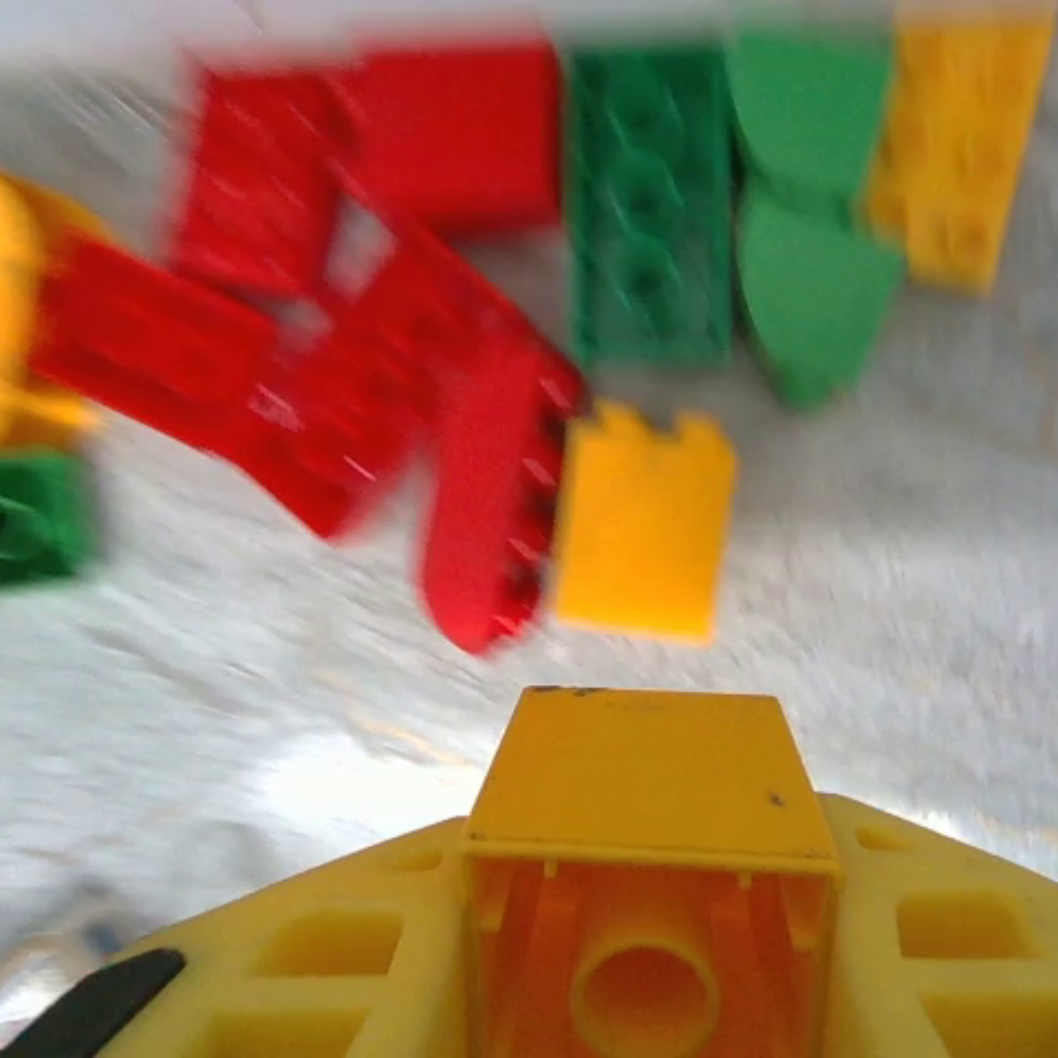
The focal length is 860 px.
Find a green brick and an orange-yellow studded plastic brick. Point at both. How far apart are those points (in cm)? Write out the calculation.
Green brick: at (651, 109), depth ≈ 16.6 cm
Orange-yellow studded plastic brick: at (944, 177), depth ≈ 17.7 cm
Offset in the image plane ≈ 6.2 cm
Depth offset = 17.7 - 16.6 = 1.1 cm
Distance = √(offset in the image plane² + depth offset²) = √(6.2² + 1.1²) = 6.3 cm
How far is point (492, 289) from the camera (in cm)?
17.3
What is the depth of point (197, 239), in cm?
18.2
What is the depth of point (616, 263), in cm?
17.1
